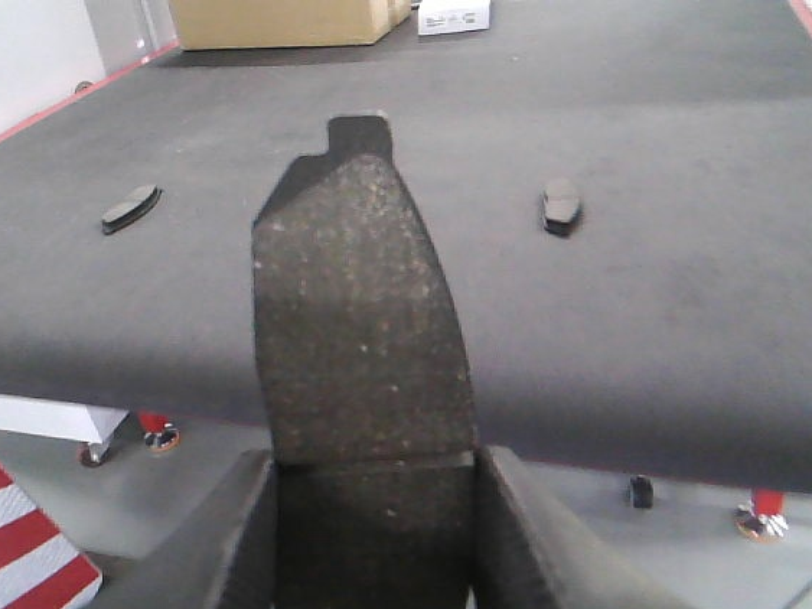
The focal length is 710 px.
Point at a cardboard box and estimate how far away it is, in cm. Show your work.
Location: (208, 22)
Edges: (175, 24), (397, 24)
Apparent size = 397 - 175 = 222 px
Physical size ≈ 47.7 cm
Depth = focal length × physical size / apparent size = 710 × 47.7 / 222 = 152.6 cm
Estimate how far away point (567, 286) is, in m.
0.624
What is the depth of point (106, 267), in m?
0.766
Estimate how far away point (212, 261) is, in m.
0.745
